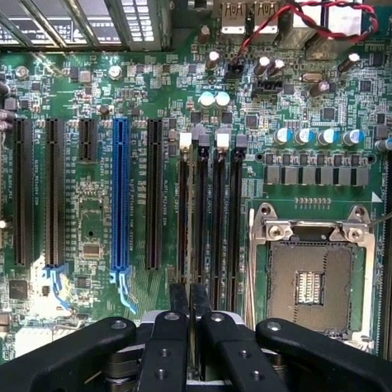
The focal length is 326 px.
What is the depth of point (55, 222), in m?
0.192
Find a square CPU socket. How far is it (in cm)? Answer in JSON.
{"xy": [309, 285], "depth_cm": 19.7}
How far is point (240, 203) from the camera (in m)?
0.196
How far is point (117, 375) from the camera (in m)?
0.097
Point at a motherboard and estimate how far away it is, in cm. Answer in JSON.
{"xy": [92, 239], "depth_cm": 20.3}
